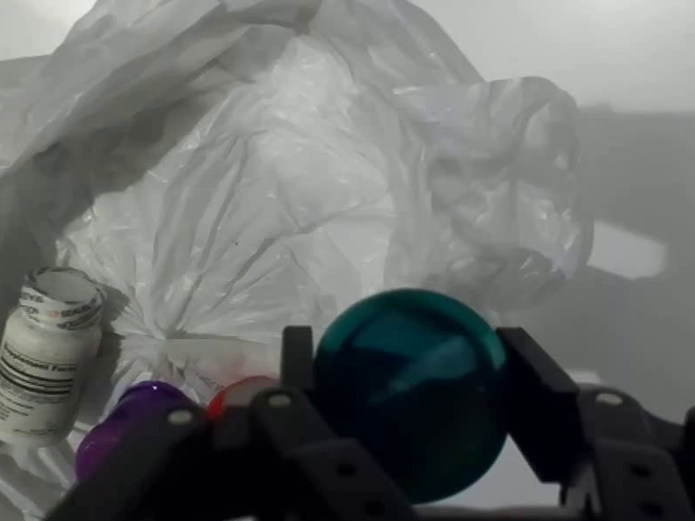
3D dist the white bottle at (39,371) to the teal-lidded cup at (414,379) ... 8.3 in
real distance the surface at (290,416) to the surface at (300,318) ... 8.2 in
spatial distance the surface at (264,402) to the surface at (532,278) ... 6.8 in
